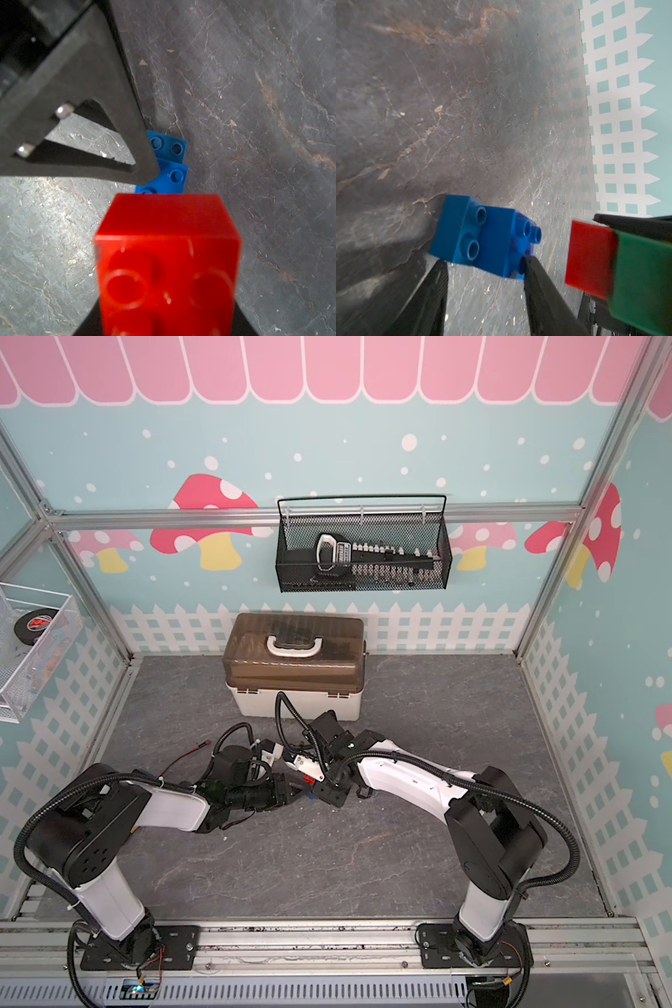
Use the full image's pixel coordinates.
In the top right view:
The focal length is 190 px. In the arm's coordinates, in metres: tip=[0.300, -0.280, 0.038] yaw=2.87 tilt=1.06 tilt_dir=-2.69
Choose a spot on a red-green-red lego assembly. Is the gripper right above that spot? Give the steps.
Red-green-red lego assembly: pixel (643, 279)
Going straight down, the gripper lands at: (483, 269)
Error right in the image ~ 0.028 m
Error up in the image ~ 0.001 m
Image right, in the arm's axes = (cos(yaw), sin(yaw)) = (cos(2.87), sin(2.87)) = (-0.963, 0.268)
Image up, in the arm's axes = (-sin(yaw), cos(yaw)) = (-0.268, -0.963)
Move = error right * image right + error up * image up = 0.028 * (-0.963, 0.268) + 0.001 * (-0.268, -0.963) = (-0.027, 0.007) m
Target = tip + move = (0.300, -0.280) + (-0.027, 0.007) = (0.273, -0.273) m
Length of the move = sqrt((-0.027)**2 + 0.007**2) = 0.028 m
Lined up (within 0.02 m)? 0.028 >= 0.02, so no
